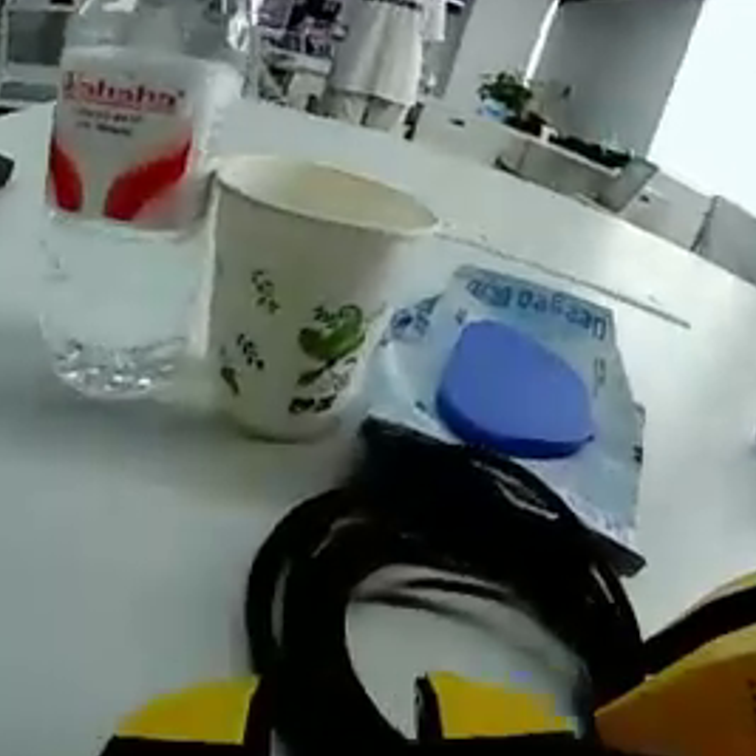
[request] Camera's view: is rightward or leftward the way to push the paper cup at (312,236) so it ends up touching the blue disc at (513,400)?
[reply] Rightward.
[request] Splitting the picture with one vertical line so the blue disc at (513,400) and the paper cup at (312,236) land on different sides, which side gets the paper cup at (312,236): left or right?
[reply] Left.
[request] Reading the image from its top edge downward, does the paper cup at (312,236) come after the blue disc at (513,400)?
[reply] No.
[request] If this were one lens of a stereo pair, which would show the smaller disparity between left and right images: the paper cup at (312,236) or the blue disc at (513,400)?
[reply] The blue disc.
